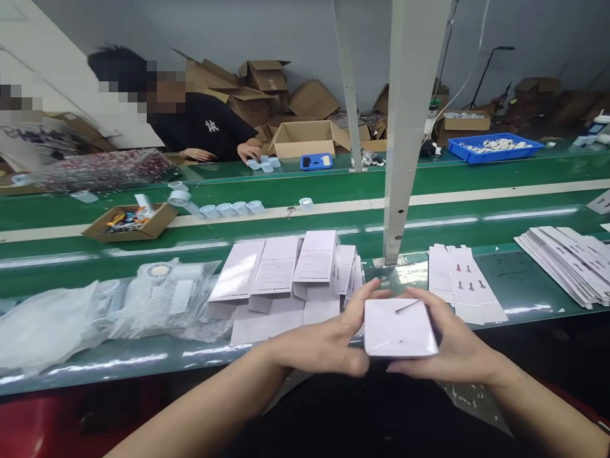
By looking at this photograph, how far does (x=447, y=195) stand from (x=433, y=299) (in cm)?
73.7

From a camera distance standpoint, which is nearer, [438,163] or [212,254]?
[212,254]

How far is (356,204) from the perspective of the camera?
86.3 centimetres

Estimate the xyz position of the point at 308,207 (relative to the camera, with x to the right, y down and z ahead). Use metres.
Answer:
(0.019, -0.121, 0.890)

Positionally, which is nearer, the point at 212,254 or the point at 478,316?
the point at 478,316

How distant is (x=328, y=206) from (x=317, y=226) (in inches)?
5.39

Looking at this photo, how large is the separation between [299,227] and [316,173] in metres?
0.485

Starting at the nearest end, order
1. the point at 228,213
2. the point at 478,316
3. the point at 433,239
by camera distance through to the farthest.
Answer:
1. the point at 478,316
2. the point at 433,239
3. the point at 228,213

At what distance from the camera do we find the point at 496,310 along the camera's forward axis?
414 millimetres

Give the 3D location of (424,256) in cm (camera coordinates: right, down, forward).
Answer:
(37.6, 12.2, 57.5)

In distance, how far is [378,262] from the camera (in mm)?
612

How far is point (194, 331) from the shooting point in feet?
1.993

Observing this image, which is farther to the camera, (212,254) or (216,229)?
(216,229)

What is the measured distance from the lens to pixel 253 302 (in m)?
0.427

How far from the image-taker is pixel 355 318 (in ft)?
0.734

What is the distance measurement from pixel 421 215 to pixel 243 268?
2.047 ft

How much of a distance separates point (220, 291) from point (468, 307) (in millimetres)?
589

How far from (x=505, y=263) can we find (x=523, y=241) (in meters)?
0.140

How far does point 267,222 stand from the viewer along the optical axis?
92.9 cm

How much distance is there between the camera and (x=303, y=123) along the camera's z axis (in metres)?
1.659

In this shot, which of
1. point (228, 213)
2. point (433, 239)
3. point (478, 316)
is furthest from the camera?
point (228, 213)

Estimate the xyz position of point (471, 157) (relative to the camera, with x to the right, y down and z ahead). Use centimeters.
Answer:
(87.3, -51.8, 87.8)

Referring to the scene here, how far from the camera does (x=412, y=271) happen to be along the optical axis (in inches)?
21.97
